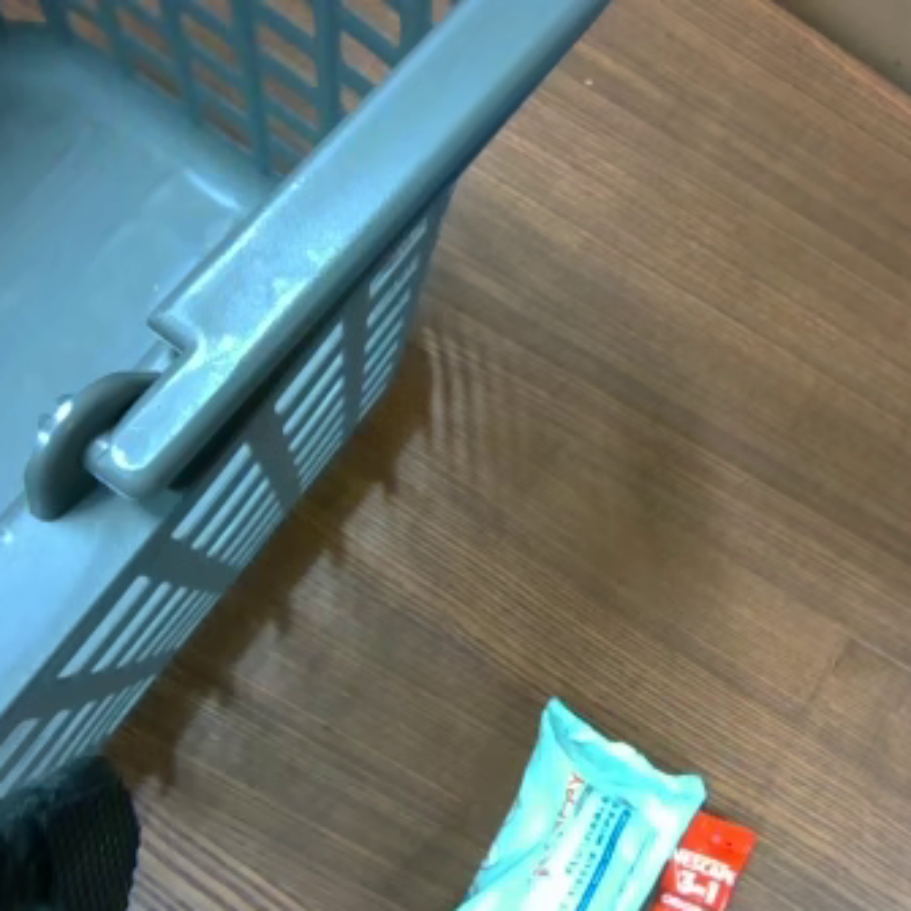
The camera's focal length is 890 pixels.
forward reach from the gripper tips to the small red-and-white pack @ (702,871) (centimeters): 20
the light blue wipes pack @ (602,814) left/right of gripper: right
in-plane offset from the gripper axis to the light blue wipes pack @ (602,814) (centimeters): right: 1 and down: 21
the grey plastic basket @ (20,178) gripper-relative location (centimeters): left: 23, up: 3 and forward: 32
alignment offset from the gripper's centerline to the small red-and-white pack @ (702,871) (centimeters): right: 5 and down: 24
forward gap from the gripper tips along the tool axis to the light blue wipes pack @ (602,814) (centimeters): 20
